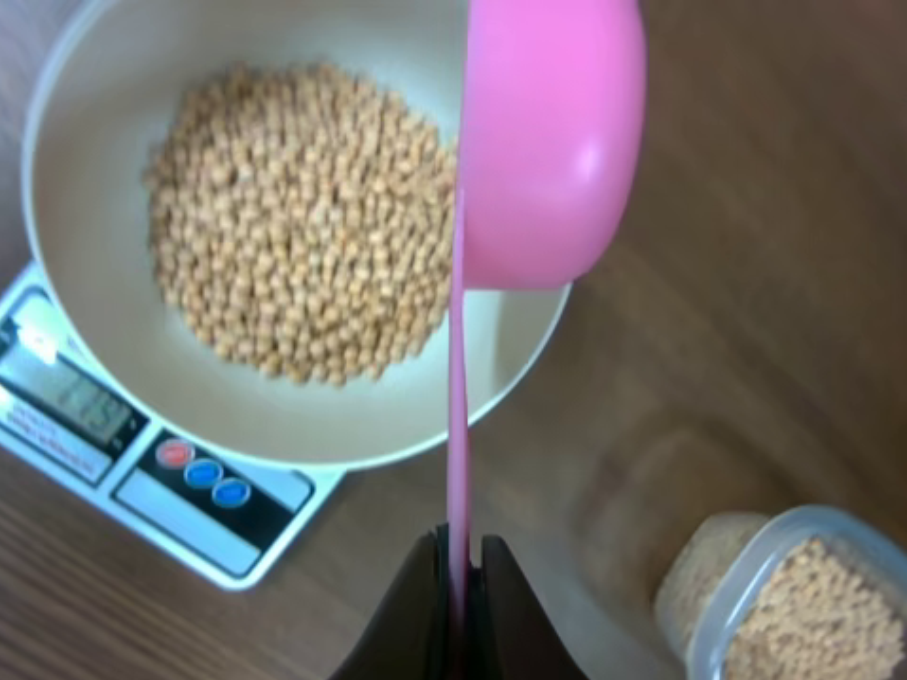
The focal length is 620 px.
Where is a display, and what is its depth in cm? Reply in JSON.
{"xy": [40, 375], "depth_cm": 24.6}
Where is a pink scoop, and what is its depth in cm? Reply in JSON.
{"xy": [553, 76], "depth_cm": 11.5}
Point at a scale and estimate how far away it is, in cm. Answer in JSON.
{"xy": [222, 510], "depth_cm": 26.5}
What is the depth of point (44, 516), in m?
0.26
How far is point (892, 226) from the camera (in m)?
0.38
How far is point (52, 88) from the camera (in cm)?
17.1
